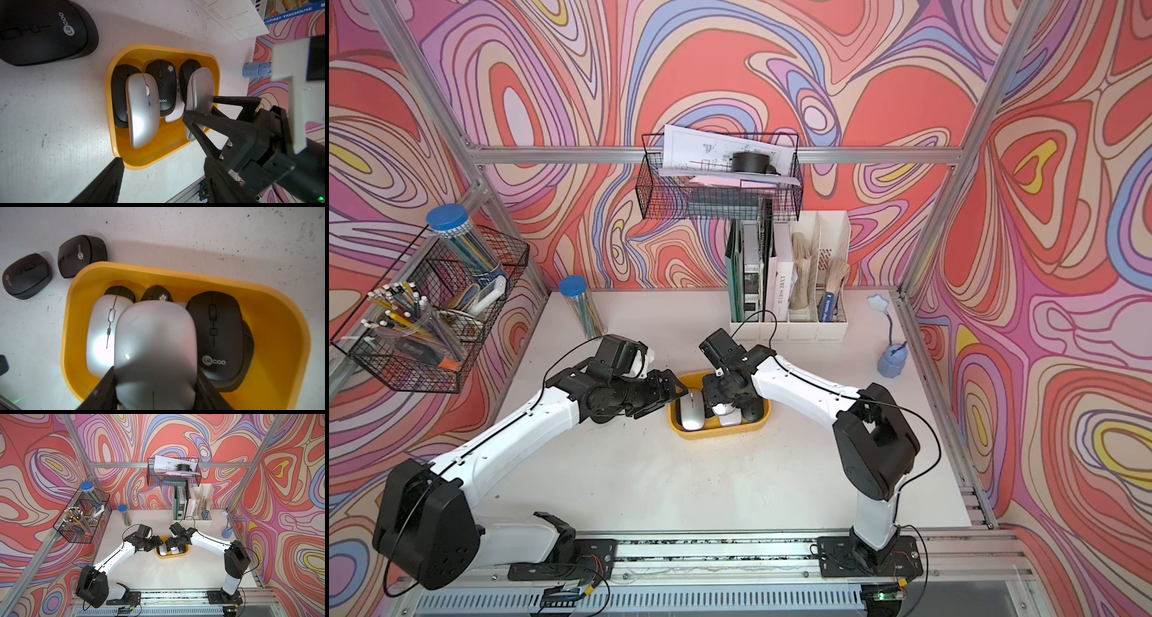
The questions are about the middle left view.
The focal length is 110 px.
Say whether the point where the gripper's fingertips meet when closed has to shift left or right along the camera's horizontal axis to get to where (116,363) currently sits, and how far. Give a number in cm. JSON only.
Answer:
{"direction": "left", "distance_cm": 3.1}

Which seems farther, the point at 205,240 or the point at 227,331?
the point at 205,240

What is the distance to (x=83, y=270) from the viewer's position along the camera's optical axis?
0.442 feet

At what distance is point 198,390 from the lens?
78 millimetres

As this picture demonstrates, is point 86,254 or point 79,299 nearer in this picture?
point 79,299

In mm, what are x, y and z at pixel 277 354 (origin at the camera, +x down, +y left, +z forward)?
(43, -120, 113)

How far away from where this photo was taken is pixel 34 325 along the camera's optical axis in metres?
0.240

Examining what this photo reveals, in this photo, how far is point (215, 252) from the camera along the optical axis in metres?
0.166

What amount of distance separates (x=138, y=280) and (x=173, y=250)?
0.075 m

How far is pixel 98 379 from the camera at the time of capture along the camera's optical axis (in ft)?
0.531

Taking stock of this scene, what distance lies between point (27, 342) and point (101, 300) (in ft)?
0.796

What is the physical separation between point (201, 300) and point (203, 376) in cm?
7.3

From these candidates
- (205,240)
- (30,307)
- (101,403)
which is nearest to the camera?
(101,403)

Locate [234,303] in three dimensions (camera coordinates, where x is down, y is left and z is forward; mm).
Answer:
(-5, -81, 119)

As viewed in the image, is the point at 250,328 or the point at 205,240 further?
the point at 205,240

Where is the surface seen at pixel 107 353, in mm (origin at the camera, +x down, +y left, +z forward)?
(52, 61, 140)

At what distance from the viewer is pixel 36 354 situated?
0.796ft

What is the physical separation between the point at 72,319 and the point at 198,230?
0.690 feet

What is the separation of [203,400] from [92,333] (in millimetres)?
133

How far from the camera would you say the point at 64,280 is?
0.220 metres

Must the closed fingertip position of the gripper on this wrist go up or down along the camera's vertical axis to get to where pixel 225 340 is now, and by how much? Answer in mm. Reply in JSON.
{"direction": "up", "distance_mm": 21}

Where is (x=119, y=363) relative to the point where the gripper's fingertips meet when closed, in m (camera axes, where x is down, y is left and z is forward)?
(-0.013, 0.028, -0.011)

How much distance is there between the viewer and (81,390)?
0.149m

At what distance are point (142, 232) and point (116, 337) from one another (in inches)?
6.60

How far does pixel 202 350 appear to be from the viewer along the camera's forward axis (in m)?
0.115

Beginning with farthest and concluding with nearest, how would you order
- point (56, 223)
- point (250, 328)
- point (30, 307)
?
point (30, 307) → point (56, 223) → point (250, 328)

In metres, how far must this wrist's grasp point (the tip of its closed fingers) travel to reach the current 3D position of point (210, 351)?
0.056
